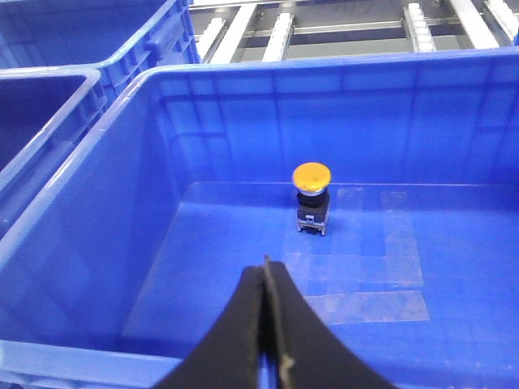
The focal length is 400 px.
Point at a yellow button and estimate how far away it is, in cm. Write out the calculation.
Location: (312, 176)
Endpoints: (293, 177), (331, 177)
Size in the image = 331 - 293 = 38 px
Actual size ≈ 3.7 cm
Distance = focal length × actual size / size in the image = 400 × 3.7 / 38 = 38.9 cm
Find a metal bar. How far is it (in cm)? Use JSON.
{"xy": [225, 50], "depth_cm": 81.1}
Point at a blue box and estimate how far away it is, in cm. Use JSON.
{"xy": [123, 259], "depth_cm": 38.0}
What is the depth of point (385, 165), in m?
0.46
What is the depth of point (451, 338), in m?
0.34
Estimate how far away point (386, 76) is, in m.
0.39
